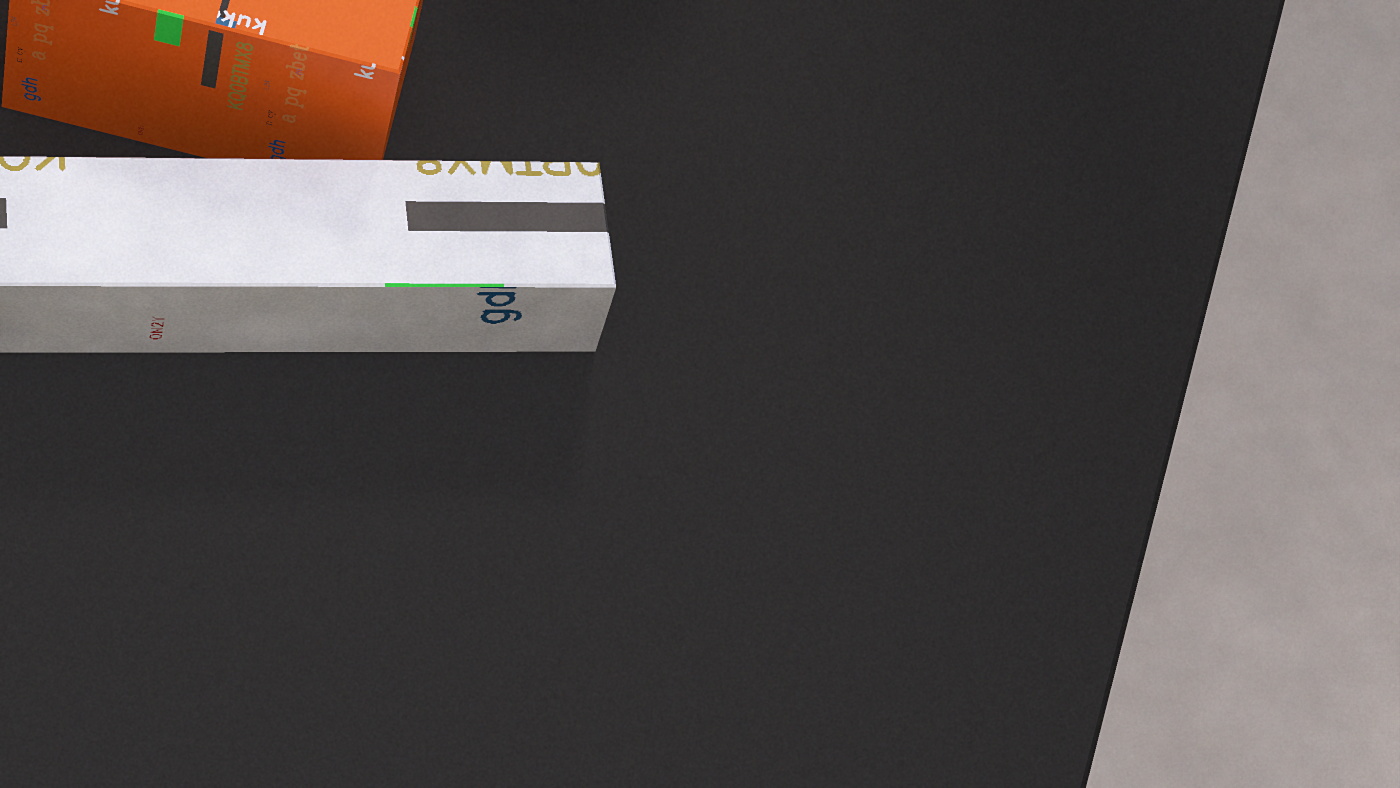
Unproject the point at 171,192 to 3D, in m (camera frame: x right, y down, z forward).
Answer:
(-0.160, -0.061, 1.148)

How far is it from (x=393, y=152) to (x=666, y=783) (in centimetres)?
23.4

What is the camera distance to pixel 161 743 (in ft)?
3.588

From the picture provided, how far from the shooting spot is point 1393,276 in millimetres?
2065

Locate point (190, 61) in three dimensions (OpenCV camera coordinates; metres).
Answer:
(-0.156, -0.102, 1.163)

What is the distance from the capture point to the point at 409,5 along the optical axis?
3.821 feet

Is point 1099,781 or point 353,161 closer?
point 353,161

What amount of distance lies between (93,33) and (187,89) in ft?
0.114

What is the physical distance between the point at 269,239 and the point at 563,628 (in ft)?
0.482

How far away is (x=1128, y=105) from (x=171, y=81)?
1.083 feet

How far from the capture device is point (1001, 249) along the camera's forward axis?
1247 mm

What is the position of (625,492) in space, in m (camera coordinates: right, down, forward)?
(-0.023, 0.030, 1.169)

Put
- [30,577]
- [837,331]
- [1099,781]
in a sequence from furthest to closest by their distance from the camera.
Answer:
[1099,781] > [837,331] > [30,577]

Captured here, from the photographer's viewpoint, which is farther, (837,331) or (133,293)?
(837,331)

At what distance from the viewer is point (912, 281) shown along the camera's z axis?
1233 mm

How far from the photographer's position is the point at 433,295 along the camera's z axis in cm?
115.4

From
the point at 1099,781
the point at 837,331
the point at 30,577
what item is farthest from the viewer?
the point at 1099,781

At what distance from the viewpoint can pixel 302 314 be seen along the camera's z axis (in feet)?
3.784

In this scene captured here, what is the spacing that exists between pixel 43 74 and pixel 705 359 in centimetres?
22.5

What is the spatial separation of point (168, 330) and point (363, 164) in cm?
7.9

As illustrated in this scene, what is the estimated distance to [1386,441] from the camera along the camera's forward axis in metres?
2.006

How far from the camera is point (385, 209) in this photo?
1160mm
